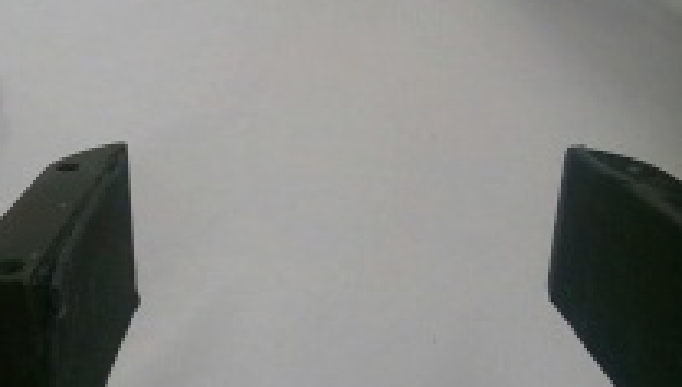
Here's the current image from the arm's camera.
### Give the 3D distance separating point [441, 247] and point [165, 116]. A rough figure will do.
About 4in, straight-line.

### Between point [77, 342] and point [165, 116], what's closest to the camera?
Point [77, 342] sits closer.

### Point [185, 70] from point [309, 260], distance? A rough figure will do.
approx 3in

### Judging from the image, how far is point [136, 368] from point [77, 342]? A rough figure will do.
Just about 4in.

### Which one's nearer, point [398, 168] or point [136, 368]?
It looks like point [136, 368] is nearer.

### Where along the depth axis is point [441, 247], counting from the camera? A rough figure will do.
I'd say 9in.

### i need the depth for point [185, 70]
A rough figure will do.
It's roughly 9in from the lens.

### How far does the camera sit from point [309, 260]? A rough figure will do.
Looks like 8in.

